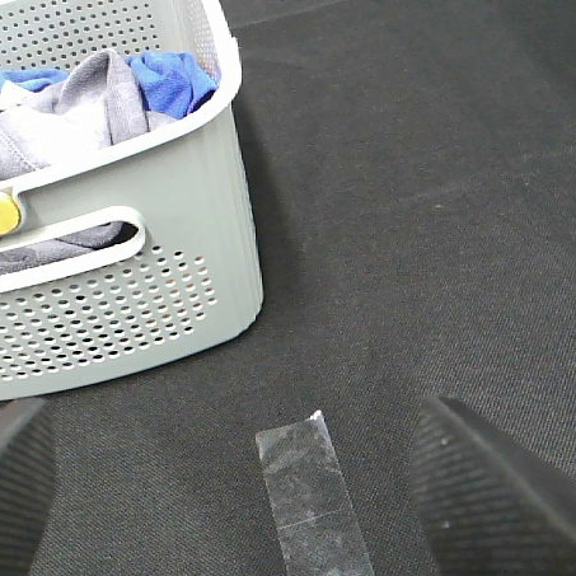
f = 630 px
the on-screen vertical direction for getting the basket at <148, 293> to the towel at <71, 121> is up
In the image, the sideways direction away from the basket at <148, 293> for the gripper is right.
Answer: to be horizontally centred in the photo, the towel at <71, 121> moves right.
